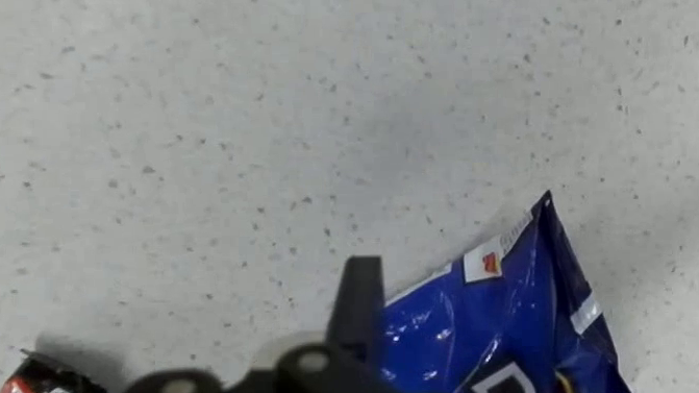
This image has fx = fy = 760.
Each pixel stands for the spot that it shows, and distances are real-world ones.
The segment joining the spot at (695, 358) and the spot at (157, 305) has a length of 8.6 inches.
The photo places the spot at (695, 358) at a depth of 12.2 inches.
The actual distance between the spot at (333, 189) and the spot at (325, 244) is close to 0.8 inches.
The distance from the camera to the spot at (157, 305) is 10.7 inches.
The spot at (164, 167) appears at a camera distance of 10.0 inches.
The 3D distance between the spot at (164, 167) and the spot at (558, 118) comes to 5.2 inches.
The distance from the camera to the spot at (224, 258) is 10.6 inches.
